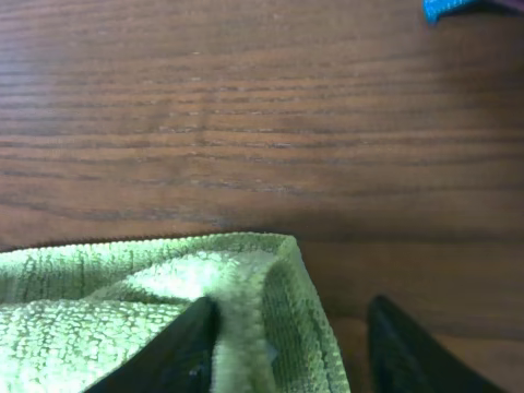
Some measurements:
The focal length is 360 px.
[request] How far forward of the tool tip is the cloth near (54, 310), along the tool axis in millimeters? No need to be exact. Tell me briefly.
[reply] The cloth near (54, 310): 11 mm.
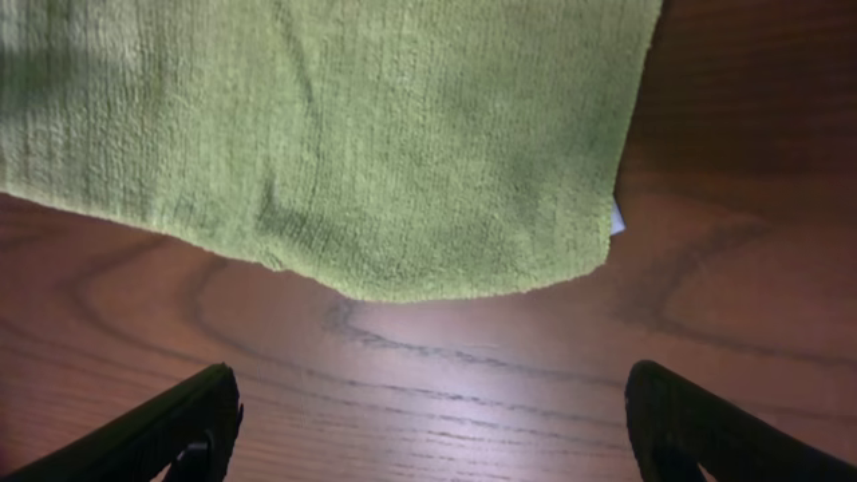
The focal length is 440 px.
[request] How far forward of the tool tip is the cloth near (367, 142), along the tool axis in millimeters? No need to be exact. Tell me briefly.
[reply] The cloth near (367, 142): 131 mm.
